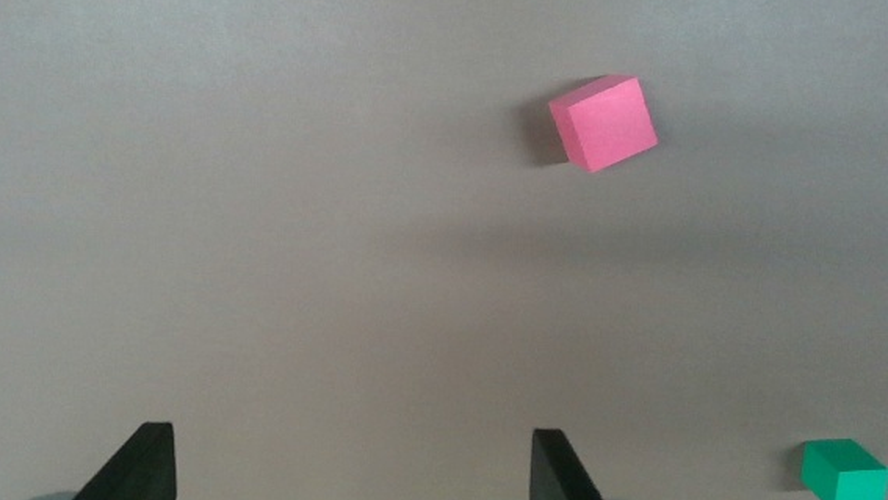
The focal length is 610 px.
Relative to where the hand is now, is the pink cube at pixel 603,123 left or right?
right

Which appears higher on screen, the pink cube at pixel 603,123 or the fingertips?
the pink cube at pixel 603,123

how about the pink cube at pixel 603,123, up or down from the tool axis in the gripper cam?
up

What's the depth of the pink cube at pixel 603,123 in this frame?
about 49.0 centimeters

